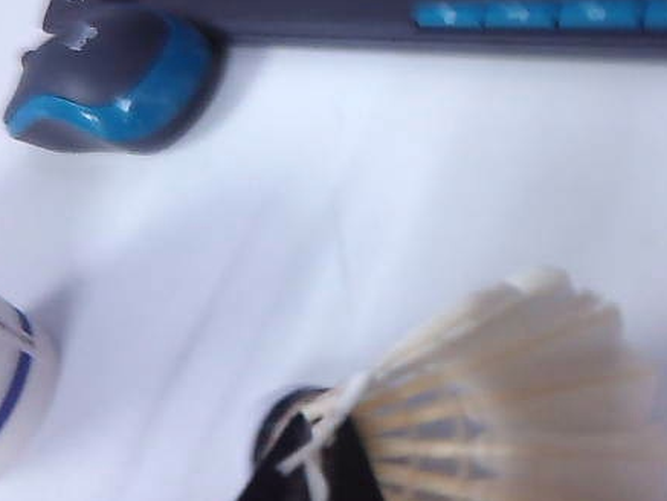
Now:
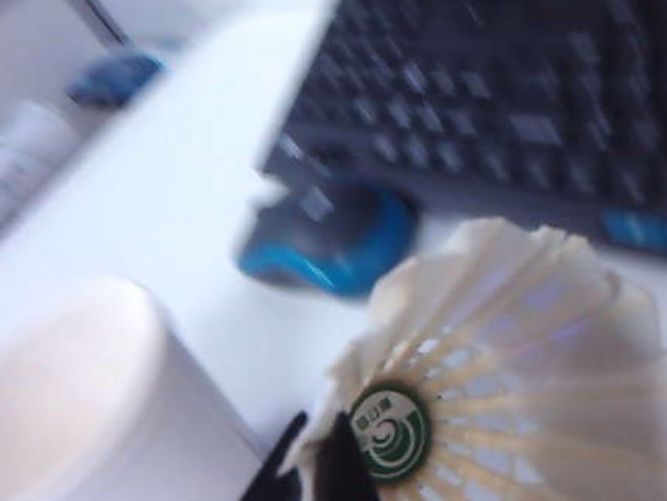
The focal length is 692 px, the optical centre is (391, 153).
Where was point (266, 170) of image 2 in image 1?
[47, 23]
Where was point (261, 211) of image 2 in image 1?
[24, 57]
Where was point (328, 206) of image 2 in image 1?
[91, 33]
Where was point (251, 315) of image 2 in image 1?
[34, 186]
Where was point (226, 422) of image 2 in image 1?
out of view
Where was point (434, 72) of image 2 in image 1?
out of view
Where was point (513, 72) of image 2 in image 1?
out of view
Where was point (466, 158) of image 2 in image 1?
out of view
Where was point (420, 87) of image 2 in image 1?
out of view
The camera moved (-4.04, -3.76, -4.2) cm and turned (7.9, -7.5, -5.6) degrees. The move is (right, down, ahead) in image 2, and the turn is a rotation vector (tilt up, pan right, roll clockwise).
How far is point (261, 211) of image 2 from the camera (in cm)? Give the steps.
Same point in image 1: (24, 57)
Lens distortion: small
Without the rotation = (24, 57) rotated by (-7.9, 7.5, 5.6) degrees = (142, 127)
Disparity in x = 142 - 261 = -119 px
Pixels from centre = 142 - 391 = -249 px
Depth = (focal length · move right - pixels from centre · move ahead) / disparity = (692 · (-4.04) - (-249) · (-4.2)) / (-119) = (-2795.68 - 1045.8) / (-119) = -3841.48 / (-119) = 32.3 cm
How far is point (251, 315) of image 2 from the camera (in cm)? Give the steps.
Same point in image 1: (34, 186)
Lens distortion: small
Without the rotation = (34, 186) rotated by (-7.9, 7.5, 5.6) degrees = (132, 249)
Disparity in x = 132 - 251 = -119 px
Pixels from centre = 132 - 391 = -259 px
Depth = (focal length · move right - pixels from centre · move ahead) / disparity = (692 · (-4.04) - (-259) · (-4.2)) / (-119) = (-2795.68 - 1087.8) / (-119) = -3883.48 / (-119) = 32.6 cm
